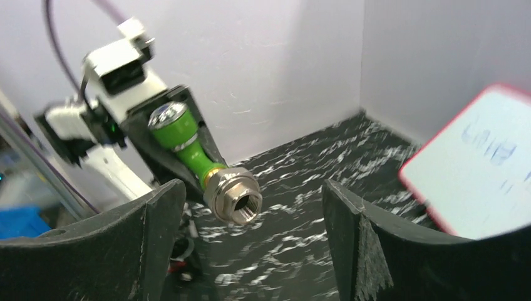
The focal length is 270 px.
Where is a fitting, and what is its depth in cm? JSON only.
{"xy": [233, 195], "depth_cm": 18.3}
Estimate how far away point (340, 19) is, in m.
0.856
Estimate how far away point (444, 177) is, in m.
0.622
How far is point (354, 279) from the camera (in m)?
0.097
